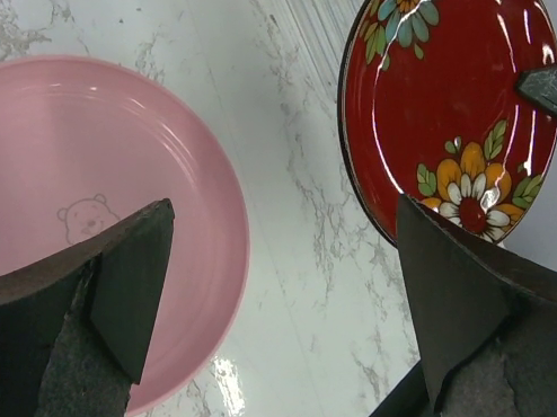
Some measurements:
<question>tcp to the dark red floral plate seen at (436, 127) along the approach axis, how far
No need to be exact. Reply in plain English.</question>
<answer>Still 7 cm.</answer>
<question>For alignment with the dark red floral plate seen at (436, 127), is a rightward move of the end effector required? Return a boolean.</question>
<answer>True</answer>
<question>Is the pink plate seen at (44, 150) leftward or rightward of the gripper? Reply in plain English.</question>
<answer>The pink plate seen at (44, 150)? left.</answer>
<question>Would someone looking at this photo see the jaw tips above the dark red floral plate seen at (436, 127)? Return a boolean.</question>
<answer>False.</answer>
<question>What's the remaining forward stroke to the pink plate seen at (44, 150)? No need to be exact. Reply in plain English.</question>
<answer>Something like 8 cm.</answer>
